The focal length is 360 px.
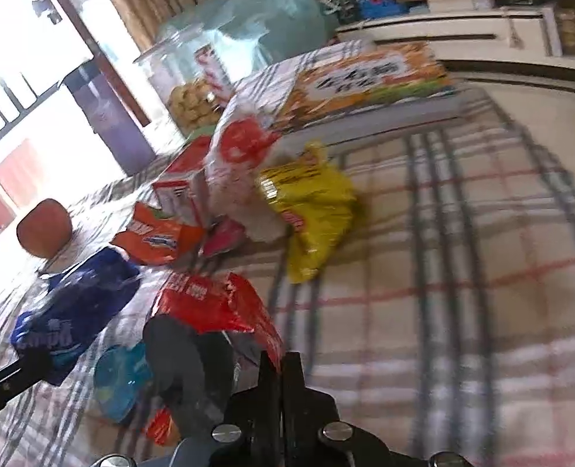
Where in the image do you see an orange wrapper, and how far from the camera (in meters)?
[156, 234], 0.245 meters

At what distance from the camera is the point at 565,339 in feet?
0.32

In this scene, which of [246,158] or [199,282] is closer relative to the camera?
[199,282]

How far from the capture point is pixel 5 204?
244.3cm

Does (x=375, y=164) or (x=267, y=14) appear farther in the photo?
(x=267, y=14)

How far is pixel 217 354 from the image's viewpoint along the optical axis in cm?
11.5

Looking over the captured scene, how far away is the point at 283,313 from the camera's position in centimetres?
17.6

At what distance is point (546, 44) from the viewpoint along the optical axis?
1017mm

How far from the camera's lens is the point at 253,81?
60.0cm

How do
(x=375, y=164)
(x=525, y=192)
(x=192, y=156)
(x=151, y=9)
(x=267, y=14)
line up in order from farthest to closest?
(x=151, y=9)
(x=267, y=14)
(x=192, y=156)
(x=375, y=164)
(x=525, y=192)

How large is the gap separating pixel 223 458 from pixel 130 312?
19.6cm

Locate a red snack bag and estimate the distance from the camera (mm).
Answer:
(208, 305), 125 mm

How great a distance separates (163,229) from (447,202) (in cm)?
18.6

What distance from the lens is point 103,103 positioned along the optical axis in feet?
1.50

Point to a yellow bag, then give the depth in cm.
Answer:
[314, 212], 18.1 cm

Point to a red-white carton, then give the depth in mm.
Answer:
(182, 182), 245 mm

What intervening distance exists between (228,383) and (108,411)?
11.5cm

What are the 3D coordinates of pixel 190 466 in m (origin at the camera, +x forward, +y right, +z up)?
(0.061, -0.020, -0.048)

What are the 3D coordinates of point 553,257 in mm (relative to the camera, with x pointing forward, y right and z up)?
(118, 109, -7)

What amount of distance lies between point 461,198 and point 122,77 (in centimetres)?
256.1

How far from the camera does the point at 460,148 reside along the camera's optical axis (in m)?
0.20
